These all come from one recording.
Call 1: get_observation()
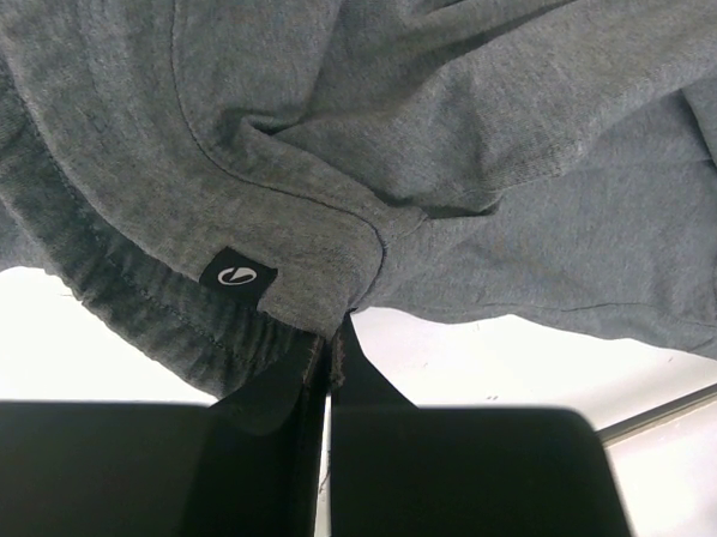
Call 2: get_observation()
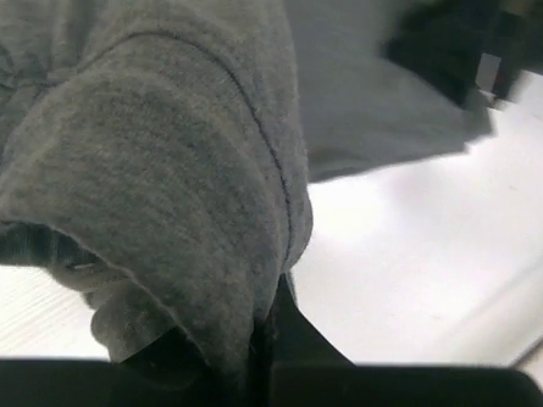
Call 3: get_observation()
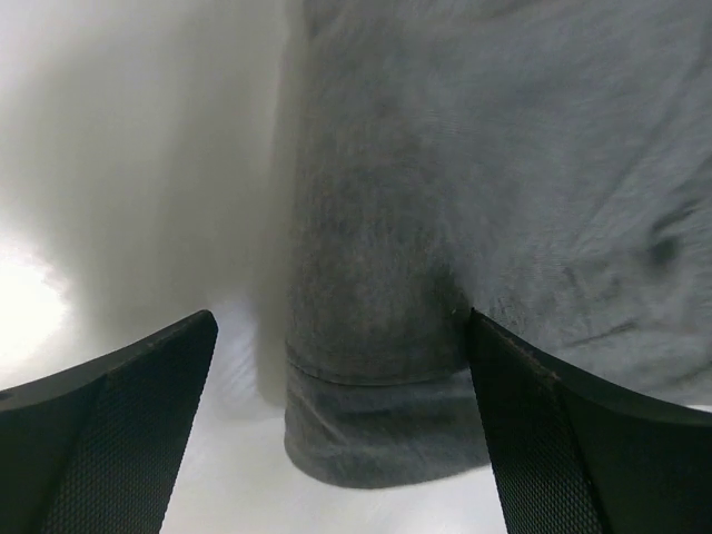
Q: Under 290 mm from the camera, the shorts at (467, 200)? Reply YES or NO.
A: YES
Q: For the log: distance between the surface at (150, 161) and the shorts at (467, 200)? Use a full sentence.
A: The distance from the surface at (150, 161) to the shorts at (467, 200) is 100 mm.
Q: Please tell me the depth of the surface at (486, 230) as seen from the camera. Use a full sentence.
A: Looking through the camera, the surface at (486, 230) is about 151 mm away.
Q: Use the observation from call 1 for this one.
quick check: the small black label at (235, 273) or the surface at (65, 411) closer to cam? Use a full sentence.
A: Of the small black label at (235, 273) and the surface at (65, 411), the lower depth value goes to the surface at (65, 411).
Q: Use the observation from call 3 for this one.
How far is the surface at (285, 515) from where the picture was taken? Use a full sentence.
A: The distance from the camera to the surface at (285, 515) is 193 mm.
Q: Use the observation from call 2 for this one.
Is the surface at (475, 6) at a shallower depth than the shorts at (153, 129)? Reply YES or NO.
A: NO
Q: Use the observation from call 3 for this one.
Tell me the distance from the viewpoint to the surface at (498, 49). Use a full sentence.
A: From where the picture was taken, the surface at (498, 49) is about 137 mm away.
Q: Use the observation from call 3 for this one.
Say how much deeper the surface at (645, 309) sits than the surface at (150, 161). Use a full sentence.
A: The distance from the camera to the surface at (645, 309) exceeds that to the surface at (150, 161) by 58 mm.
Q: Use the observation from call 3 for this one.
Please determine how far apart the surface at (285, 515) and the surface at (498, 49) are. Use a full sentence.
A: A string stretched from the surface at (285, 515) to the surface at (498, 49) would measure 202 mm.
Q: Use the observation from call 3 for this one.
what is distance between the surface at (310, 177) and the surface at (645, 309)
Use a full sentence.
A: The vector from the surface at (310, 177) to the surface at (645, 309) has a length of 157 mm.
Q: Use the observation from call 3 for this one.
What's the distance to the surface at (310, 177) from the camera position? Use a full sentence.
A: The surface at (310, 177) has a depth from the camera of 132 mm.
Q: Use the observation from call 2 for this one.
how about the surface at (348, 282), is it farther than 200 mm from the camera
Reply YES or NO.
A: YES
